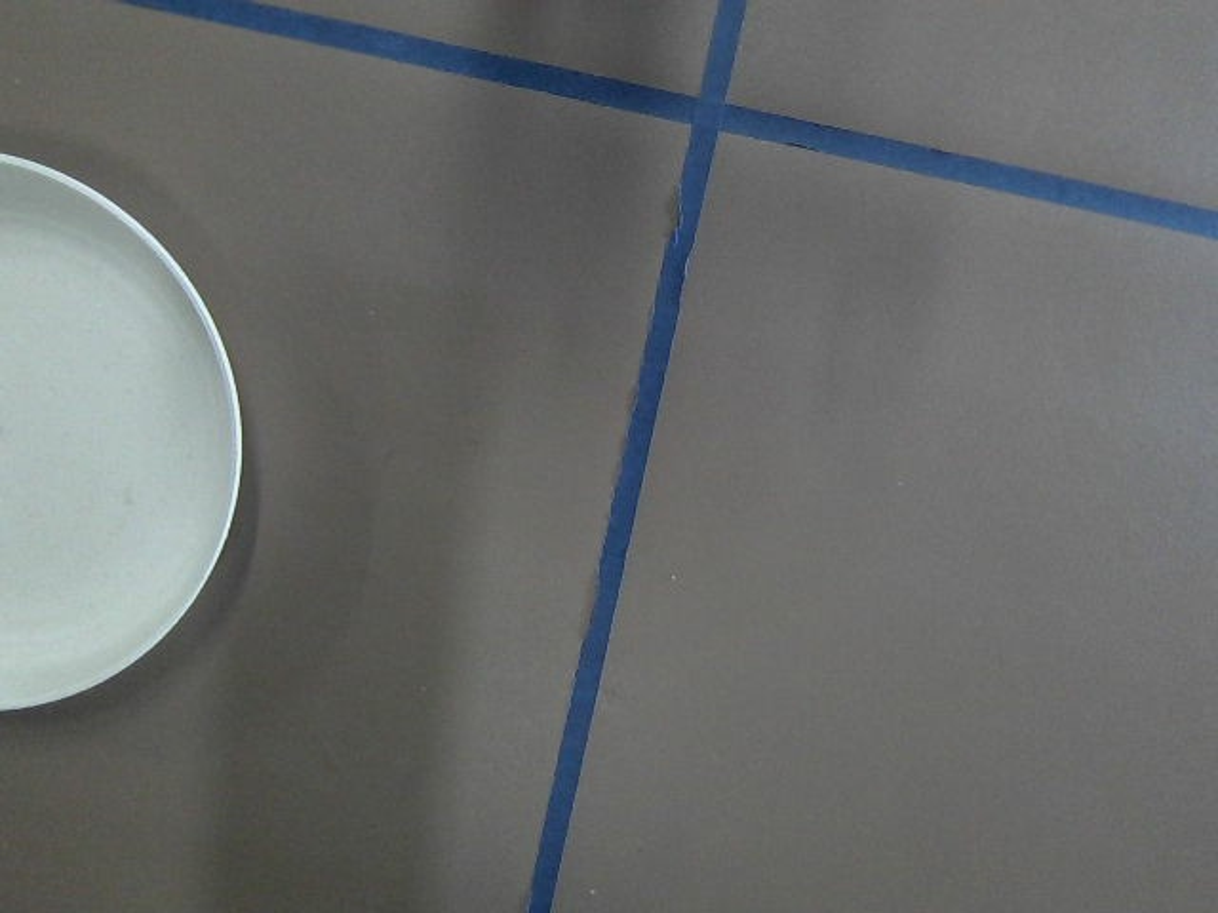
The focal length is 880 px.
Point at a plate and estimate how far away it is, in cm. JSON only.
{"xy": [120, 417], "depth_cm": 33.8}
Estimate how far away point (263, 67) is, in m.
0.33
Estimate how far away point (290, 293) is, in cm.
33.6
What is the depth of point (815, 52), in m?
0.33
